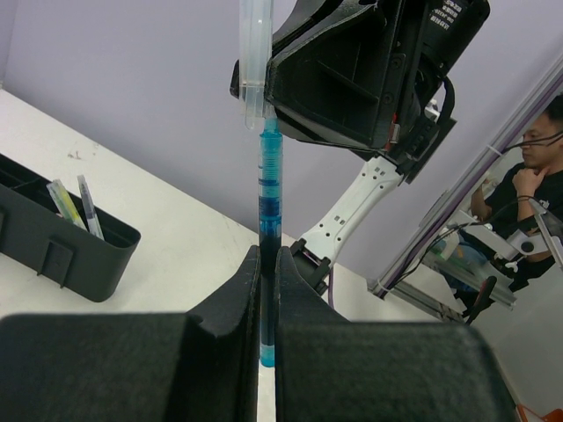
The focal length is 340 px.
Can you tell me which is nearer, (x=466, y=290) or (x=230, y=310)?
(x=230, y=310)

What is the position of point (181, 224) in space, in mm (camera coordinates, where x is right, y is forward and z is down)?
(-212, 690, 22)

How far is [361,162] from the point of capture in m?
0.767

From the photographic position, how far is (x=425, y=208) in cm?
78.7

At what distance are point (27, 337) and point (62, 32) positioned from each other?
94.8 cm

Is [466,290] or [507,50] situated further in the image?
[466,290]

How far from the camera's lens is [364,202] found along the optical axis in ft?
1.739

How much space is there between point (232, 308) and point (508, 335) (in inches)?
125.35

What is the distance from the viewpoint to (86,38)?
2.445ft

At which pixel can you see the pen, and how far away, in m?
(270, 189), 0.131 m

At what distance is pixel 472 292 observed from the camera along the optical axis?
4.335 ft

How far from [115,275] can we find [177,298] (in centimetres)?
11.3

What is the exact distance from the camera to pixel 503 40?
2.114 ft

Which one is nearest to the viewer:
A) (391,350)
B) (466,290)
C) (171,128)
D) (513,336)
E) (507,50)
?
(391,350)

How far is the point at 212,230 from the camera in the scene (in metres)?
0.728

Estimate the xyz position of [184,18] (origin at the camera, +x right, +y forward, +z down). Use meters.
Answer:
(-0.214, 0.707, -0.406)

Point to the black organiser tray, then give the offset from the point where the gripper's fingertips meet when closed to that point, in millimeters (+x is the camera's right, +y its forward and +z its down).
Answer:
(62,251), offset (-269, 270, 22)

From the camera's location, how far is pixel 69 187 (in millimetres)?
606

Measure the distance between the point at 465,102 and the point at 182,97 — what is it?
1.982 ft
